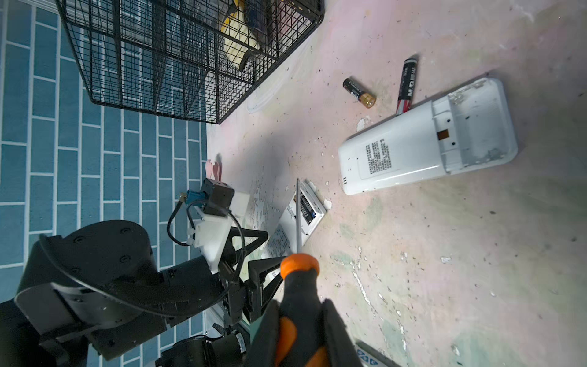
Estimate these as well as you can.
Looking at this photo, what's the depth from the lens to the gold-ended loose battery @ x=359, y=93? 20.9 centimetres
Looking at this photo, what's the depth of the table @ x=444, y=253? 16.1 centimetres
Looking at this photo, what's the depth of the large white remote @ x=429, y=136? 15.3 centimetres
